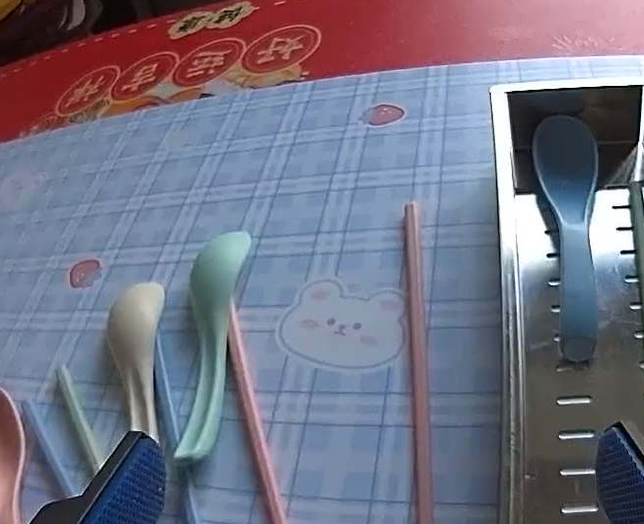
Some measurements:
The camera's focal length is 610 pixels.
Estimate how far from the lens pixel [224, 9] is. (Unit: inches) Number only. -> 24.3
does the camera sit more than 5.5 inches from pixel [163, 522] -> yes
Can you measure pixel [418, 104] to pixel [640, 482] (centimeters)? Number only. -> 34.5
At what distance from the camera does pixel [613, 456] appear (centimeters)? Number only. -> 10.0
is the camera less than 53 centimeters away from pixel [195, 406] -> yes
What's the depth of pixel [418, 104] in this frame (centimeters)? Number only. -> 40.1
